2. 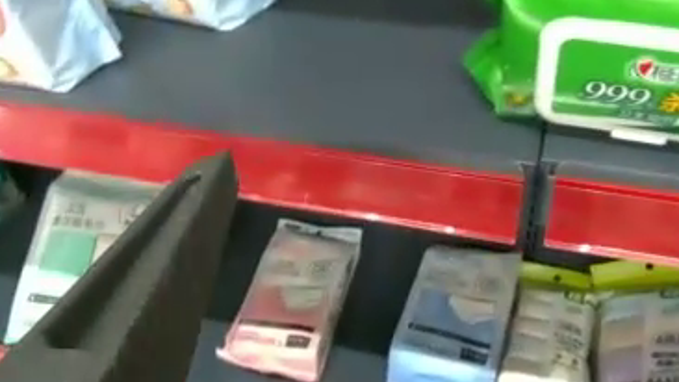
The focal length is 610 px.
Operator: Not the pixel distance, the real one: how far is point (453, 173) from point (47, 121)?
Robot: 10.9 inches
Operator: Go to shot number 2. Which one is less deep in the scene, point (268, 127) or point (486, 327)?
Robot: Point (268, 127)
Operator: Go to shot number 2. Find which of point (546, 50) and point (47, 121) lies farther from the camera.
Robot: Point (47, 121)
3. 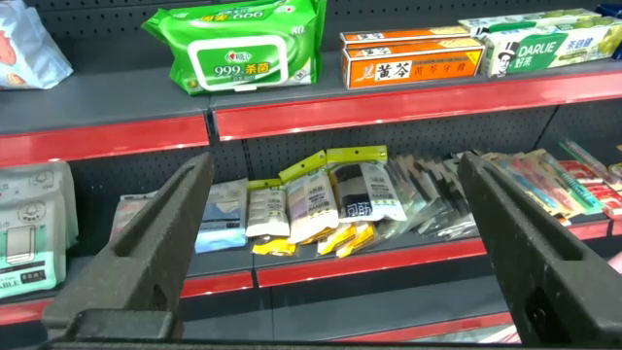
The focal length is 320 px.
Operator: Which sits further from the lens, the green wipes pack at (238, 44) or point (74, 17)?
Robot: Point (74, 17)
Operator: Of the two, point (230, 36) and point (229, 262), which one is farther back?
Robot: Point (229, 262)
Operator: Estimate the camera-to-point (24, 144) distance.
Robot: 16.0 inches
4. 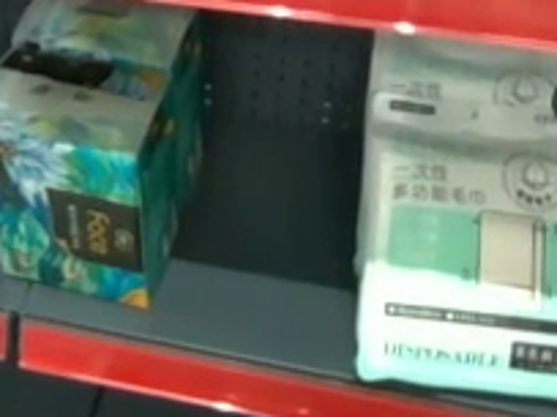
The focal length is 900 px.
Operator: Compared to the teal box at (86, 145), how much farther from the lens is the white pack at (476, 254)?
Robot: 4.6 inches
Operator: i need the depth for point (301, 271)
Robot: 30.2 inches
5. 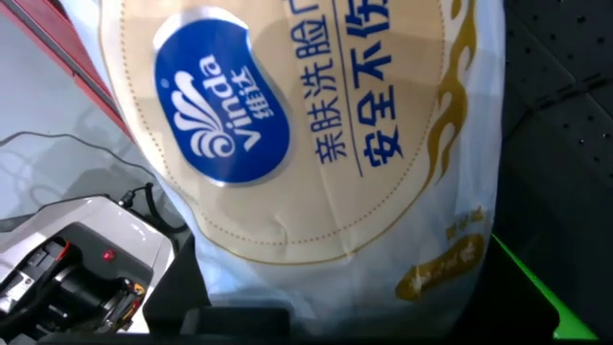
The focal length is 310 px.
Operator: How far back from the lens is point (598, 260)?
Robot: 13.2 inches
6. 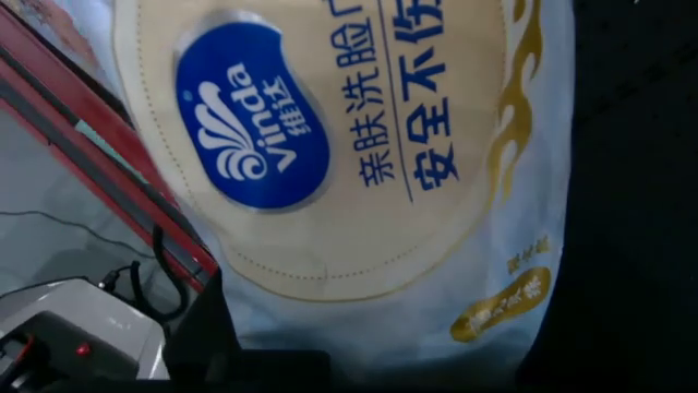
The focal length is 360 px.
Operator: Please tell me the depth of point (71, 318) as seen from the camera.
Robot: 33.4 inches
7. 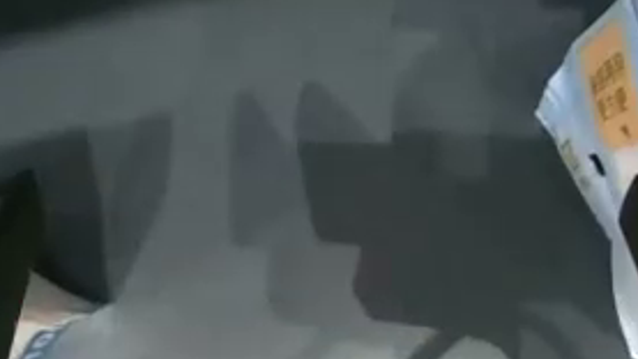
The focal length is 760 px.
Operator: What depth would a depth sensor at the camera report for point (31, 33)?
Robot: 10.8 inches
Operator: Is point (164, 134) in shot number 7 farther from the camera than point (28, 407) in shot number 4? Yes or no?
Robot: No
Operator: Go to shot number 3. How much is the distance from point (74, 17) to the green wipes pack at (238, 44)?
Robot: 16.1 inches
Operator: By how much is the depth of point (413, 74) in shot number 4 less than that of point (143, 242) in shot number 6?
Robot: 13.6 inches
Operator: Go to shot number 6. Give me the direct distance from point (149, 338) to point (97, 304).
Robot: 6.1 inches
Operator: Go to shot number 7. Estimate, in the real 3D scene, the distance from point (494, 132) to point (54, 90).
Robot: 6.0 inches
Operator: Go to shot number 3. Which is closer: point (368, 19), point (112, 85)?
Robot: Point (112, 85)
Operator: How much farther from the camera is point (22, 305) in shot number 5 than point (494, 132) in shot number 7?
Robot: 22.0 inches
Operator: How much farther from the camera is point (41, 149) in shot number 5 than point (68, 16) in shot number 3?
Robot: 19.5 inches
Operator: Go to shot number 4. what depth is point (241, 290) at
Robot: 29.4 inches
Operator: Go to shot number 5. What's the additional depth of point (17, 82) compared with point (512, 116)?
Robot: 28.9 inches
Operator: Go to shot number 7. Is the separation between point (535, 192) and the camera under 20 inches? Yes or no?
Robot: Yes
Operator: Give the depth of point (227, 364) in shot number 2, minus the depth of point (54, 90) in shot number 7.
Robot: 18.4 inches
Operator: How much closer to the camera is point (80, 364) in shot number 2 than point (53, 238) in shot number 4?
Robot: 23.2 inches
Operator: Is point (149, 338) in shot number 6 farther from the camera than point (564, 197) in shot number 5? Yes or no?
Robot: Yes
